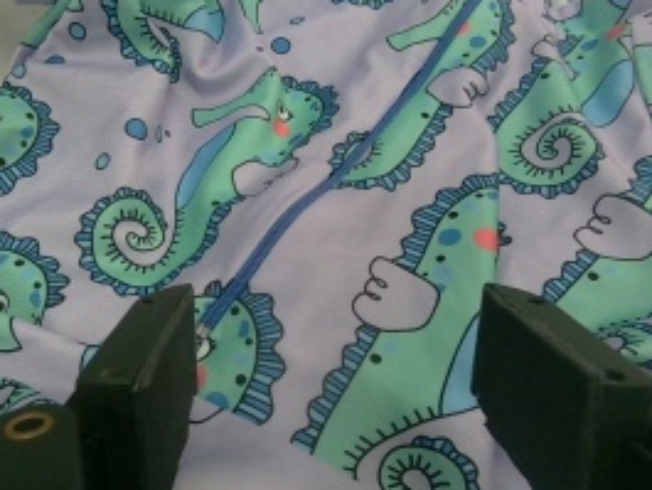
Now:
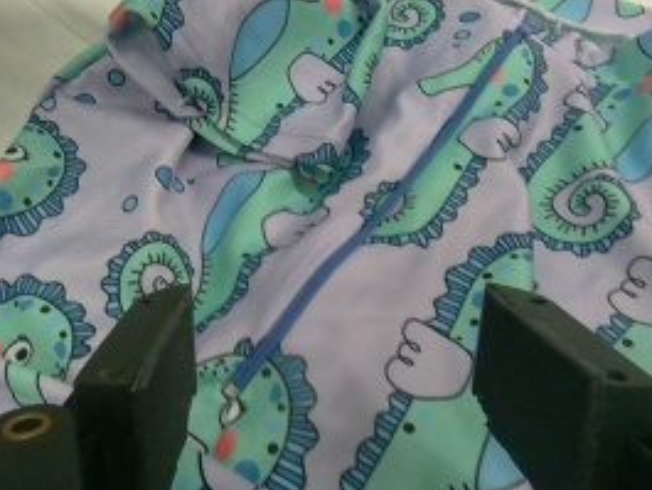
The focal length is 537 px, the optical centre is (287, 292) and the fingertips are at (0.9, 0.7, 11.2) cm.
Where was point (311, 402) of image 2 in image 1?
[278, 335]
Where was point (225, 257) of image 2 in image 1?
[196, 208]
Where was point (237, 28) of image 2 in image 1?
out of view
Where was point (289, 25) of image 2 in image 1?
out of view
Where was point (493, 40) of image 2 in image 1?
out of view
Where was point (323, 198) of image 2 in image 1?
[293, 150]
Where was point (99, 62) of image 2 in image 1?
[61, 19]
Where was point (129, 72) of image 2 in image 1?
[91, 25]
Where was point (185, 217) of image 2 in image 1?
[157, 174]
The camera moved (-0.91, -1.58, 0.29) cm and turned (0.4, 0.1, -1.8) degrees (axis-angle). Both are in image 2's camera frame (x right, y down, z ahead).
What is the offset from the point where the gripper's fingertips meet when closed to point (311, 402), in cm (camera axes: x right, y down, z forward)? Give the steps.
Match in image 1: (278, 335)
Lens distortion: small
With the camera's turn undone = (278, 335) rotated by (-0.4, -0.1, 1.8) degrees = (276, 338)
Disparity in y = 338 - 402 = -64 px
Pixels from centre = 338 - 292 = 46 px
Depth = (focal length * move down - pixels from centre * move ahead) / disparity = (537 * (-1.58) - 46 * 0.29) / (-64) = (-848.46 - 13.34) / (-64) = -861.8 / (-64) = 13.5 cm
Right of the camera = (x - centre x) * depth / focal length = (311 - 287) * 13.5 / 537 = 0.6 cm
Down from the camera = (y - centre y) * depth / focal length = (402 - 292) * 13.5 / 537 = 2.8 cm
Offset = (right, down, depth) - fingertips = (0.6, 2.8, 13.5) - (0.9, 0.7, 11.2) = (-0.3, 2.1, 2.3) cm
Would closing now pinch that exact spot? no
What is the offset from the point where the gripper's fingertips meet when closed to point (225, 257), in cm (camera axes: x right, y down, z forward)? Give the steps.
Match in image 1: (196, 208)
Lens distortion: small
With the camera's turn undone = (196, 208) rotated by (-0.4, -0.1, 1.8) degrees = (198, 209)
Disparity in y = 209 - 257 = -48 px
Pixels from centre = 209 - 292 = -83 px
Depth = (focal length * move down - pixels from centre * move ahead) / disparity = (537 * (-1.58) - (-83) * 0.29) / (-48) = (-848.46 - (-24.07)) / (-48) = -824.39 / (-48) = 17.2 cm
Right of the camera = (x - centre x) * depth / focal length = (225 - 287) * 17.2 / 537 = -2.0 cm
Down from the camera = (y - centre y) * depth / focal length = (257 - 292) * 17.2 / 537 = -1.1 cm
Offset = (right, down, depth) - fingertips = (-2.0, -1.1, 17.2) - (0.9, 0.7, 11.2) = (-2.9, -1.8, 6.0) cm
Would closing now pinch that exact spot? no
